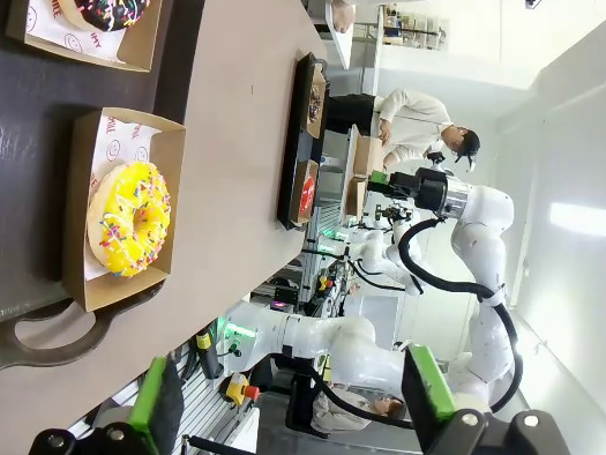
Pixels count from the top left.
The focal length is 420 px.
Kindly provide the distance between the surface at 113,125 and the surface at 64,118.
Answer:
5 centimetres
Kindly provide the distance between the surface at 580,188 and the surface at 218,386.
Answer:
326 centimetres
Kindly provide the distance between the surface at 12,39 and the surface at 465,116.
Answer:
503 centimetres
